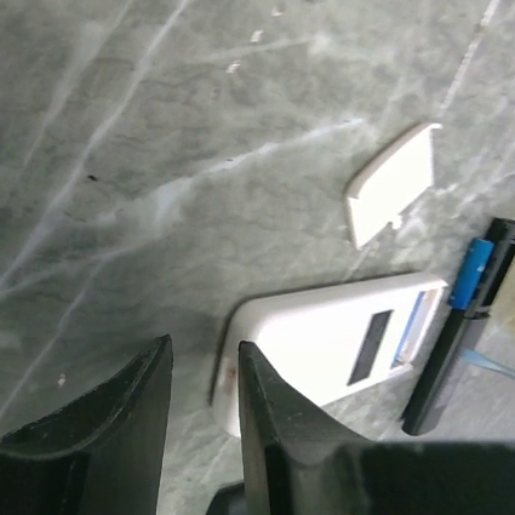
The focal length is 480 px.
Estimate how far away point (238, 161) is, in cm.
14.1
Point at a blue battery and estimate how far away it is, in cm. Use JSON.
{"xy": [480, 251], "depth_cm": 26.7}
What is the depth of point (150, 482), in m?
0.108
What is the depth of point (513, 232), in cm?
27.3
